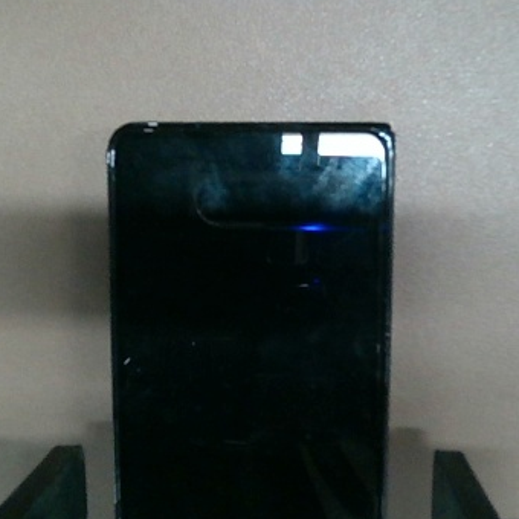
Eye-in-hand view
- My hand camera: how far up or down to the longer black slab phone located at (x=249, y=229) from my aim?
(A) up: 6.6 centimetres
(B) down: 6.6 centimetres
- (A) up: 6.6 centimetres
